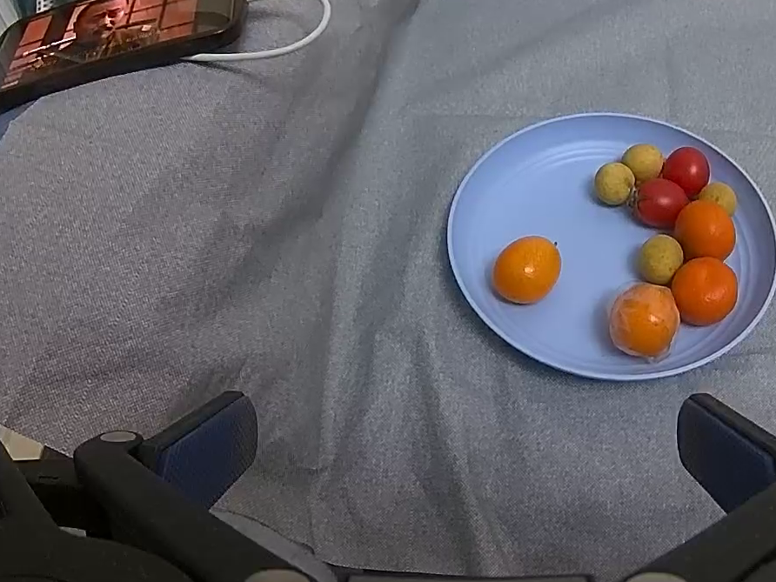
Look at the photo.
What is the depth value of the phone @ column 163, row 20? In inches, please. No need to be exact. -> 11in
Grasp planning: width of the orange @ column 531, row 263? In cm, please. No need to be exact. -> 3cm
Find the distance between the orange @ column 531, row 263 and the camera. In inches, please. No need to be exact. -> 14in
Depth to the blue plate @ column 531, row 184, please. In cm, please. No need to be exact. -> 40cm
